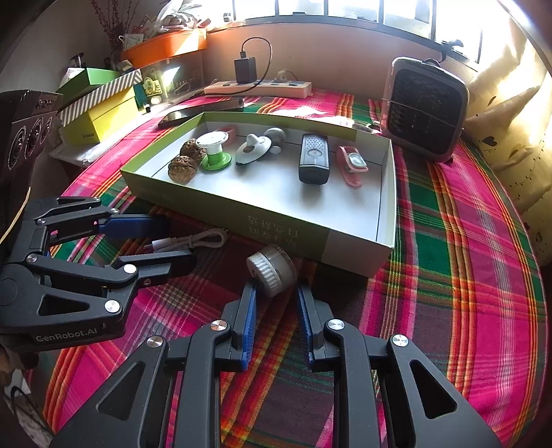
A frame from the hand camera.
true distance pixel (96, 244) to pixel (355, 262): 9.0 in
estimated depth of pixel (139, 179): 6.1 in
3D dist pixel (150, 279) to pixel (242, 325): 2.4 in
